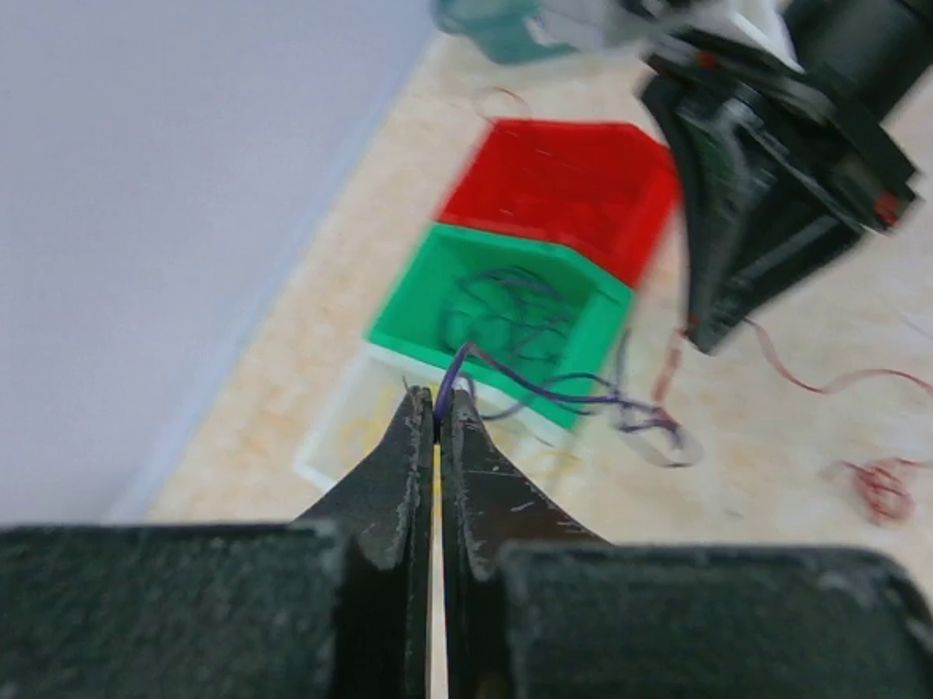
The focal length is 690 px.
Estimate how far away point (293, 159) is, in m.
0.82
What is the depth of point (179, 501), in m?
0.70
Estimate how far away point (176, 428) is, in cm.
75.4
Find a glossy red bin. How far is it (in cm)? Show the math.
Location: (566, 183)
Edge pixels: (476, 152), (667, 217)
Size in the image = √((667 − 476)² + (217 − 152)²) = 202 px
Actual size ≈ 18.0 cm
Distance from the camera = focal length × actual size ÷ size in the image = 690 × 18.0 ÷ 202 = 61.5 cm
